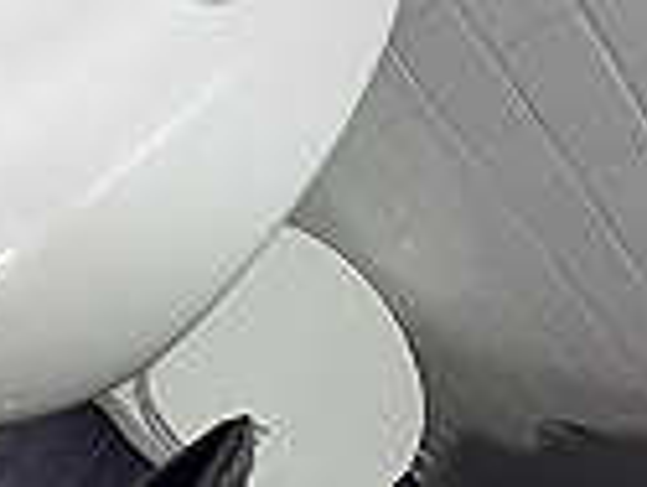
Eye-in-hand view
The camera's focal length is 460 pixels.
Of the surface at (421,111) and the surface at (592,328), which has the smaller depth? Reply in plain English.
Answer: Depth-wise, of the surface at (421,111) and the surface at (592,328), the nearer is the surface at (421,111).
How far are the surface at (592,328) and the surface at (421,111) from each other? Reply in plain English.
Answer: The real-world distance between the surface at (592,328) and the surface at (421,111) is approximately 39.3 centimeters.
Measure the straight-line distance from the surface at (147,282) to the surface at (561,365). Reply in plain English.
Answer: The straight-line distance between the surface at (147,282) and the surface at (561,365) is 73.7 centimeters.
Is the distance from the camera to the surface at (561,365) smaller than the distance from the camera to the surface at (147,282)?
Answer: Nope
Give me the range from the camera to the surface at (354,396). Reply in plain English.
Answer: The surface at (354,396) lies at roughly 67.7 centimeters from the camera.
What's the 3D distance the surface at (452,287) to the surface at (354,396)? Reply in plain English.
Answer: In the real scene, the surface at (452,287) and the surface at (354,396) are separated by 22.1 centimeters, point to point.
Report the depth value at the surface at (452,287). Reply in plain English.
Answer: The depth of the surface at (452,287) is 71.2 centimeters.
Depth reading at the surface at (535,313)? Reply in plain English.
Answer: From where the picture was taken, the surface at (535,313) is about 67.4 centimeters away.
